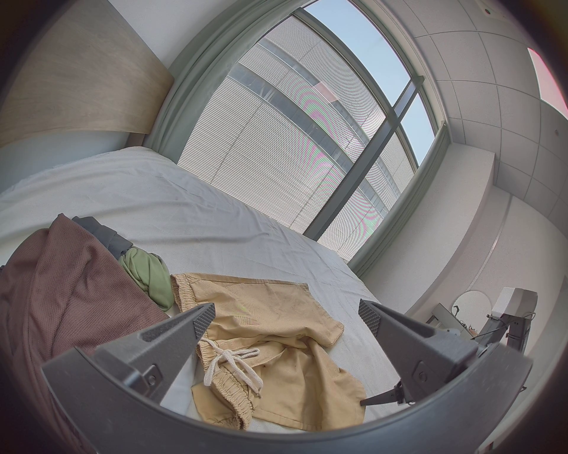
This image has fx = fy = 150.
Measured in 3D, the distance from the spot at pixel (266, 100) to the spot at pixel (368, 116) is 107 centimetres.
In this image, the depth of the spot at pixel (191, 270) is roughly 32 centimetres.
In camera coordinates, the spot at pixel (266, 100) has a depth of 94 centimetres.
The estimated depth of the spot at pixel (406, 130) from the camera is 135 centimetres.
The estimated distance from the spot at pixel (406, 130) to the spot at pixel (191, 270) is 238 centimetres.
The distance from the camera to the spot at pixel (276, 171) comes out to 121 centimetres.
